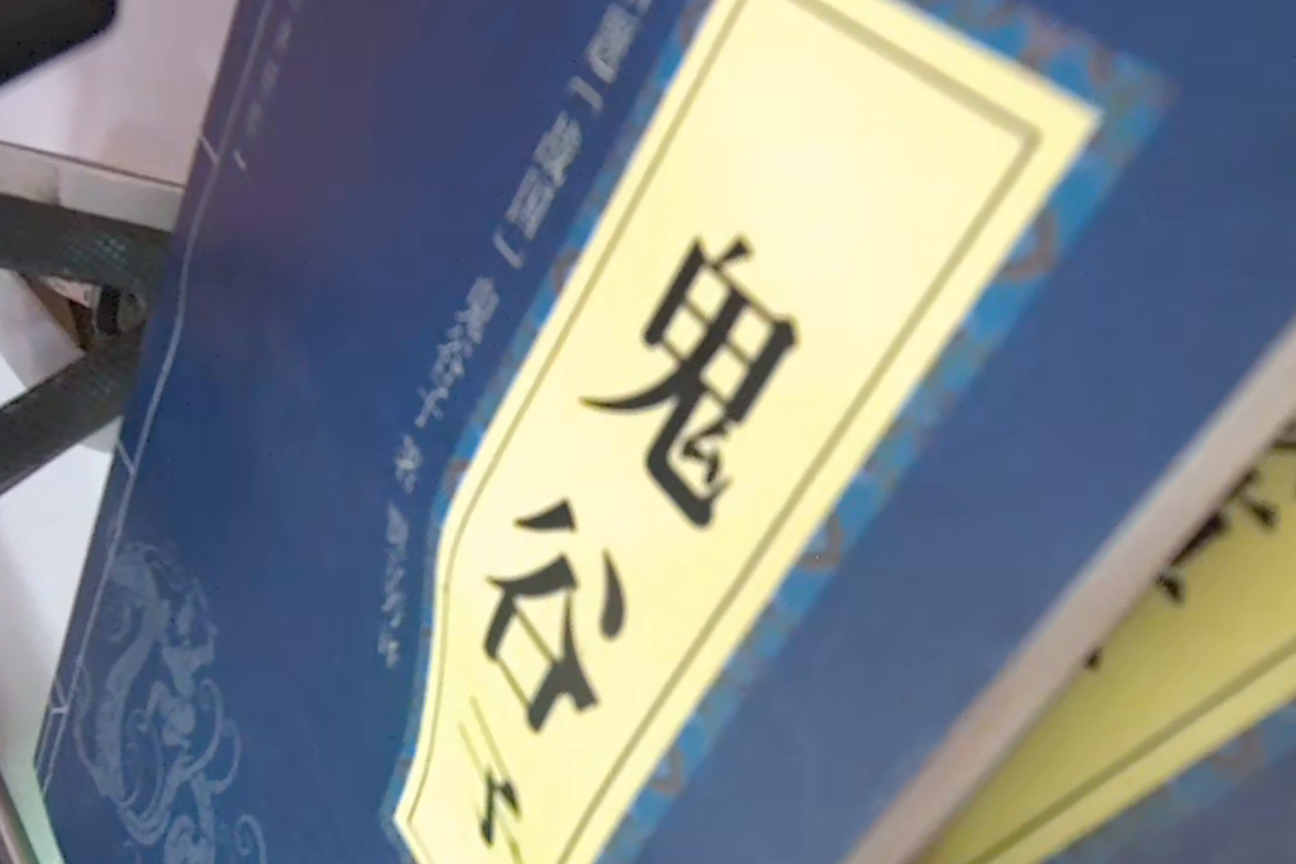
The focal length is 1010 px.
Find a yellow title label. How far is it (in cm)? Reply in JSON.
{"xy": [844, 169], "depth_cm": 7.7}
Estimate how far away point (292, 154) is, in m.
0.132
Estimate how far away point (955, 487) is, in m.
0.071
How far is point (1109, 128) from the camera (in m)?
0.063
